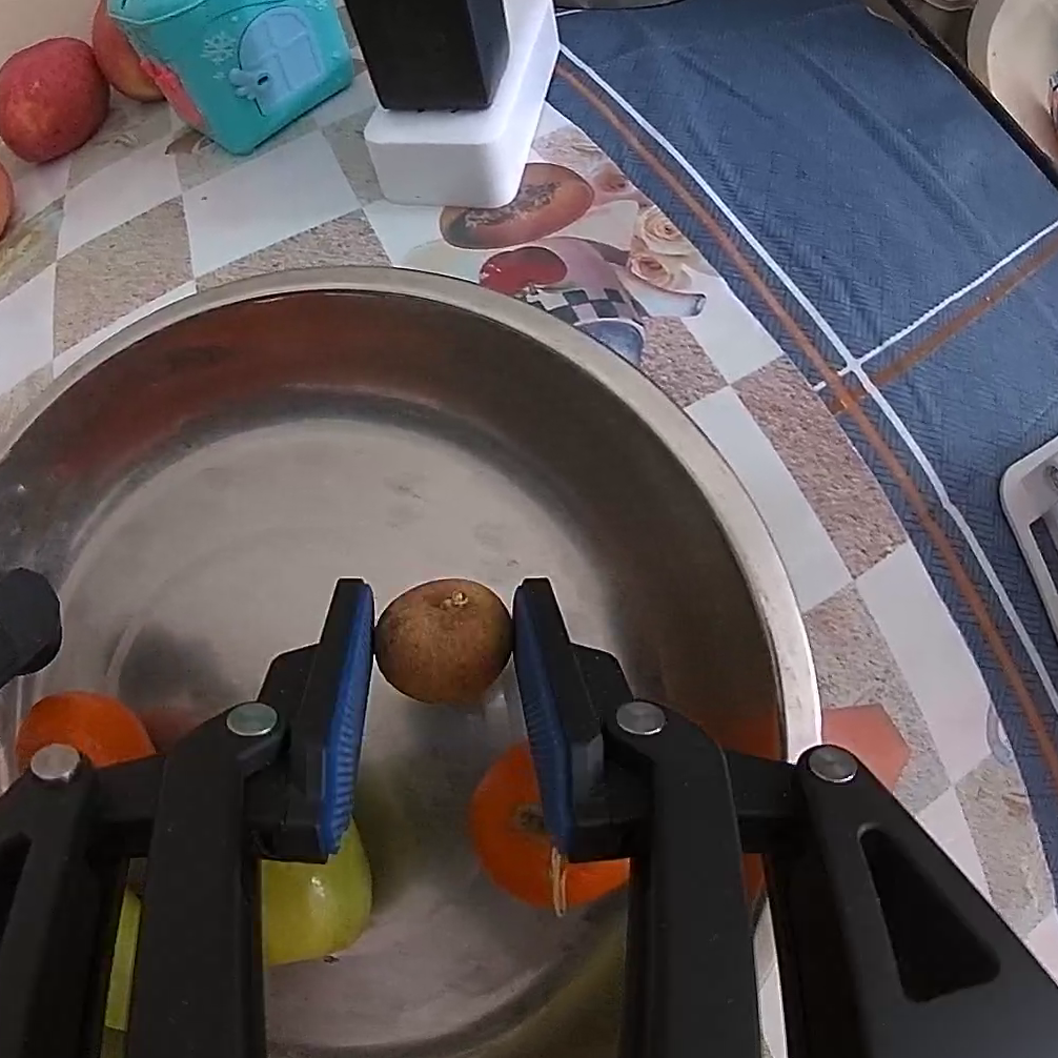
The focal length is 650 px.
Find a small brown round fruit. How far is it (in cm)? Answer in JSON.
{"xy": [442, 642], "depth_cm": 11.1}
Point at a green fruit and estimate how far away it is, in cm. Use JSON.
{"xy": [319, 899], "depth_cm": 9.6}
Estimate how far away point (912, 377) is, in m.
0.15
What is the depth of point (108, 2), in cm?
20.6
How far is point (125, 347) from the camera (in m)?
0.17
